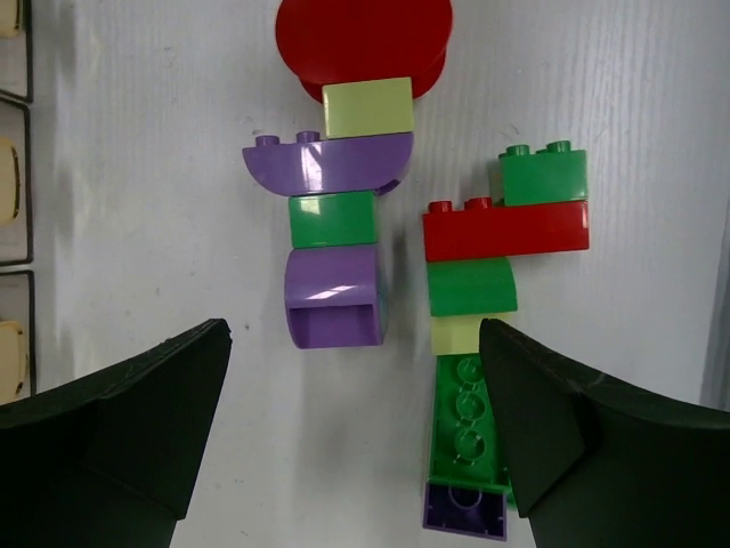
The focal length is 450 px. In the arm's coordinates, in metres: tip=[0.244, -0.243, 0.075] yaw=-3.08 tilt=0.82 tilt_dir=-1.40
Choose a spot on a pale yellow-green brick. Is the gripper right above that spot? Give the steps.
Pale yellow-green brick: at (361, 109)
Going straight down, the gripper lands at: (357, 321)
Gap right in the image ≈ 0.002 m
Gap up in the image ≈ 0.077 m
Image right, in the arm's axes = (cos(yaw), sin(yaw)) = (cos(-3.08), sin(-3.08)) = (-0.998, -0.062)
Image up, in the arm's axes = (-sin(yaw), cos(yaw)) = (0.062, -0.998)
Move = gap right × image right + gap up × image up = 0.002 × (-0.998, -0.062) + 0.077 × (0.062, -0.998) = (0.003, -0.077) m
Goal = tip + move = (0.244, -0.243) + (0.003, -0.077) = (0.247, -0.320) m
Length of the move = √(0.003² + (-0.077)²) = 0.077 m
Lined up (within 0.02 m)? 0.077 ≥ 0.02, so no
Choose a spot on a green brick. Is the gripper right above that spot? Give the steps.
Green brick: at (327, 219)
Going straight down, the gripper lands at: (357, 321)
Gap right in the image ≈ -0.011 m
Gap up in the image ≈ 0.038 m
Image right, in the arm's axes = (cos(yaw), sin(yaw)) = (cos(-3.08), sin(-3.08)) = (-0.998, -0.062)
Image up, in the arm's axes = (-sin(yaw), cos(yaw)) = (0.062, -0.998)
Move = gap right × image right + gap up × image up = -0.011 × (-0.998, -0.062) + 0.038 × (0.062, -0.998) = (0.013, -0.037) m
Goal = tip + move = (0.244, -0.243) + (0.013, -0.037) = (0.257, -0.280) m
Length of the move = √(0.013² + (-0.037)²) = 0.039 m
Lined up (within 0.02 m)? 0.039 ≥ 0.02, so no
